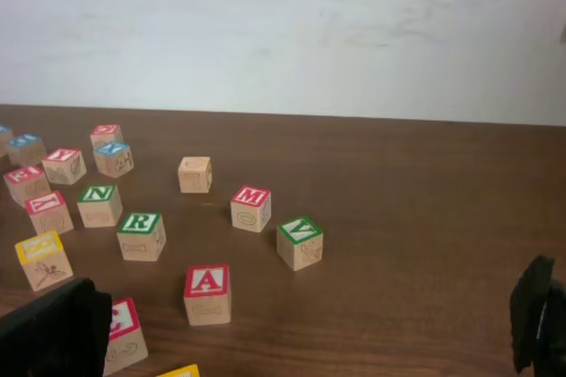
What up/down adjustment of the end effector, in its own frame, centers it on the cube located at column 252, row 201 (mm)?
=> For the arm to point straight at the cube located at column 252, row 201, its up/down shift in gripper coordinates is 118 mm down.
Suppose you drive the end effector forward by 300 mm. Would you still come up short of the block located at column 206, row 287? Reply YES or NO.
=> NO
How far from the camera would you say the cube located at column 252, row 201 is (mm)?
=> Close to 368 mm.
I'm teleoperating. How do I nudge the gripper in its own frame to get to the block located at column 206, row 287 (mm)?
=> Move 61 mm left, 128 mm down and 143 mm forward.
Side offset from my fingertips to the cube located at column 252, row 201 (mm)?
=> About 38 mm left, I think.
